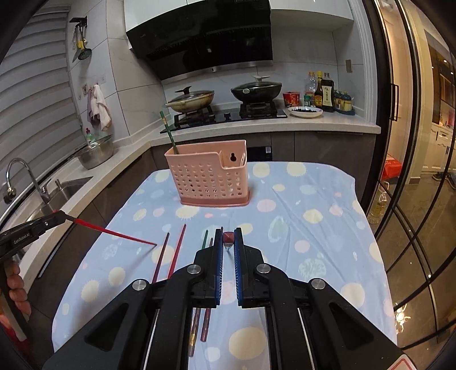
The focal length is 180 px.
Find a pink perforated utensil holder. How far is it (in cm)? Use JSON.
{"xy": [209, 172], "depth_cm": 39.0}
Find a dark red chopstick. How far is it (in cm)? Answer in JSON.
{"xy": [160, 258], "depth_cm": 32.7}
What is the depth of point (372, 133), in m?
0.686
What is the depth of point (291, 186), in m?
0.464
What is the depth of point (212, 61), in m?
1.029
